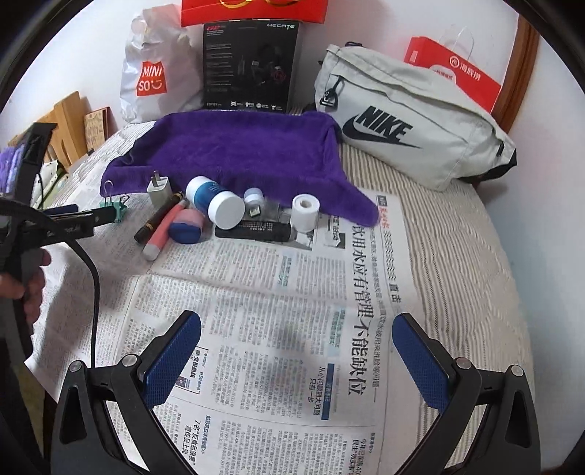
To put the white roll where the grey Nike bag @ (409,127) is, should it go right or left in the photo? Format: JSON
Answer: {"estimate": "right"}
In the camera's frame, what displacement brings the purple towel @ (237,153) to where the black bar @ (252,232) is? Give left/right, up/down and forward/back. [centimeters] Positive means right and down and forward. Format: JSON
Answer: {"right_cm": 4.7, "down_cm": 13.2, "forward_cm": -9.5}
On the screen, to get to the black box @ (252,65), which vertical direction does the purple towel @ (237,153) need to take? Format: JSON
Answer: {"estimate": "up"}
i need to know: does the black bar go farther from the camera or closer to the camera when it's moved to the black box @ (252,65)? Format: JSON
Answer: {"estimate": "farther"}
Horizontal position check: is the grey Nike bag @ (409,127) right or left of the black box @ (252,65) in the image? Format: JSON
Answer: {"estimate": "right"}
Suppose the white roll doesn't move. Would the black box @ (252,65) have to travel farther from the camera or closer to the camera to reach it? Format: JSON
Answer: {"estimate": "closer"}
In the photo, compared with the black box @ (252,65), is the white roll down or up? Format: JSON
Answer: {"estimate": "down"}
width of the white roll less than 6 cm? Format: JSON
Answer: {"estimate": true}
